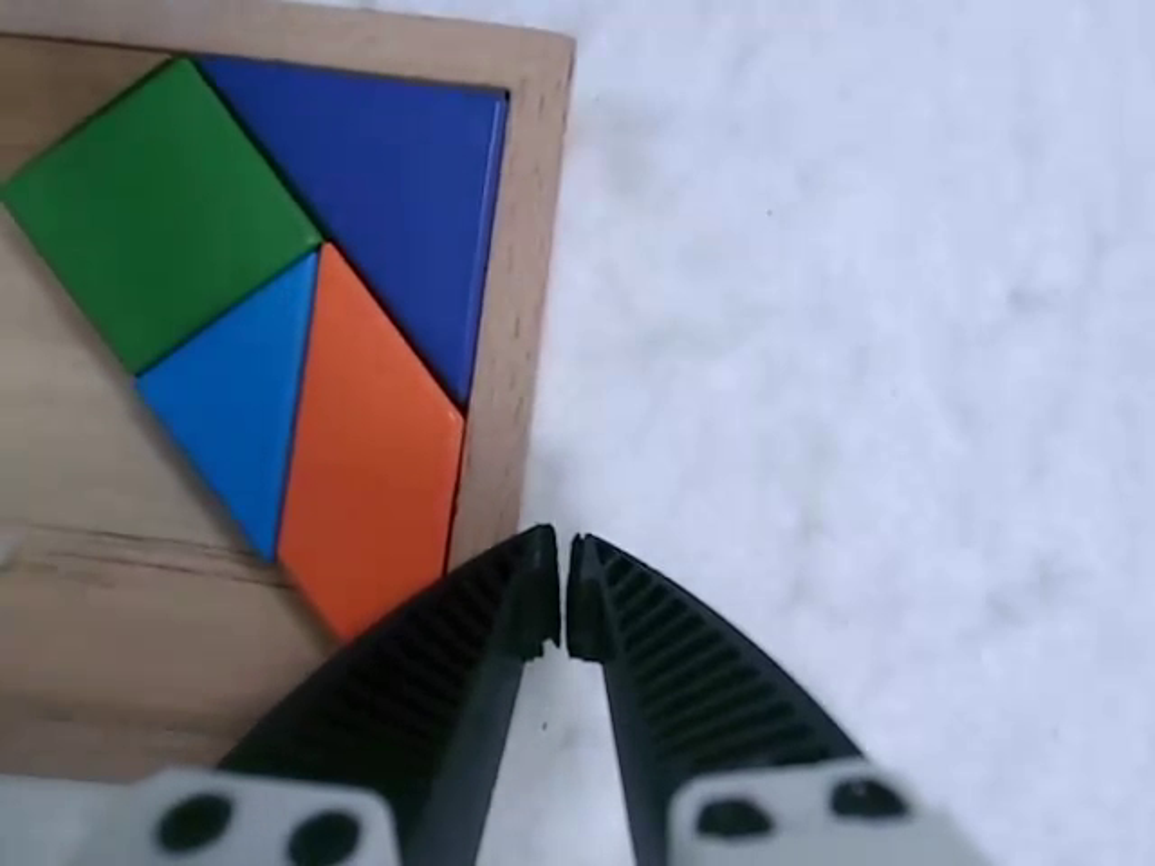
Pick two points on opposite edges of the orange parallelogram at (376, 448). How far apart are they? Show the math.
Actual size ≈ 2.6 cm
Edges: (294, 436), (459, 461)
Apparent size = √((459 - 294)² + (461 - 436)²) = 167 px
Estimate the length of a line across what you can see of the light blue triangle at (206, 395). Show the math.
Actual size ≈ 2.5 cm
Edges: (137, 385), (296, 408)
Apparent size = √((296 - 137)² + (408 - 385)²) = 161 px
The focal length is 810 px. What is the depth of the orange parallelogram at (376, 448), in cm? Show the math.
Distance from the camera = focal length × actual size / apparent size = 810 × 2.6 / 167 = 12.6 cm
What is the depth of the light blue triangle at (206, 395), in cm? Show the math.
Distance from the camera = focal length × actual size / apparent size = 810 × 2.5 / 161 = 12.6 cm
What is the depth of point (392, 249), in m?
0.132
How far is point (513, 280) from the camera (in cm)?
13.5
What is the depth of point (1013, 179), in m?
0.143
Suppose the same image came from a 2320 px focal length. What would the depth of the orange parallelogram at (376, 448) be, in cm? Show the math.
Distance from the camera = focal length × actual size / apparent size = 2320 × 2.6 / 167 = 36.1 cm
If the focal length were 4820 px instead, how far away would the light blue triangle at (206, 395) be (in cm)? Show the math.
Distance from the camera = focal length × actual size / apparent size = 4820 × 2.5 / 161 = 74.8 cm
